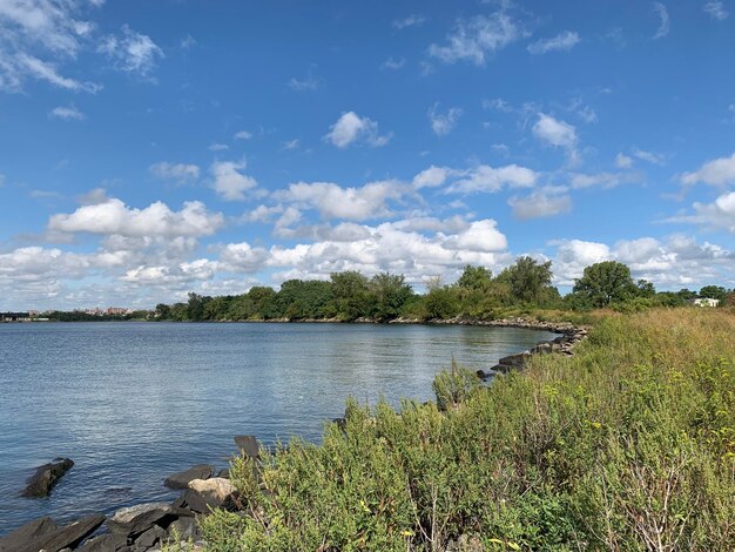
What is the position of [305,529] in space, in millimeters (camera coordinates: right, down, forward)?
(-671, 2753, 5496)

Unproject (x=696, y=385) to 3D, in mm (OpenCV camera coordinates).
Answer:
(6429, 2143, 9859)

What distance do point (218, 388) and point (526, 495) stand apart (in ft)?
87.9

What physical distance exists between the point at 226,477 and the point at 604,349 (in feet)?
46.5

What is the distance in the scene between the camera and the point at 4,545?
32.4ft

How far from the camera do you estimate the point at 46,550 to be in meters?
9.64

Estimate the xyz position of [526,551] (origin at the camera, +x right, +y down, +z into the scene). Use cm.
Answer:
(163, 282, 517)

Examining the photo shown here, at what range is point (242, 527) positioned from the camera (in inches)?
251

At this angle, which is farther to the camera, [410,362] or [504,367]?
[410,362]

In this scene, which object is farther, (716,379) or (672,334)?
(672,334)

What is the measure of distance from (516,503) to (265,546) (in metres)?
2.97

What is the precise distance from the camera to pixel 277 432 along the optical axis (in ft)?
62.3

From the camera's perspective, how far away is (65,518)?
11.9m

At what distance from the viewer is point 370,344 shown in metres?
62.9

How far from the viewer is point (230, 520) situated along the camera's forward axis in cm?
597

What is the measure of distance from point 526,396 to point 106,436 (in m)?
16.8

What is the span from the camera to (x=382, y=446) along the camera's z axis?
25.6ft

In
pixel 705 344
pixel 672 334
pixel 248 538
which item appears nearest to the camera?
pixel 248 538

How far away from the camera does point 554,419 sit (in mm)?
7863

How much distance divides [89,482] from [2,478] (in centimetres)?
283

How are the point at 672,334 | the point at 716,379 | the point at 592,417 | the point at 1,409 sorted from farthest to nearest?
the point at 1,409
the point at 672,334
the point at 716,379
the point at 592,417

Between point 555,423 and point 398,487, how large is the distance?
3.10m

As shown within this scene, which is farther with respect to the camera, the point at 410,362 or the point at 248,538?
the point at 410,362
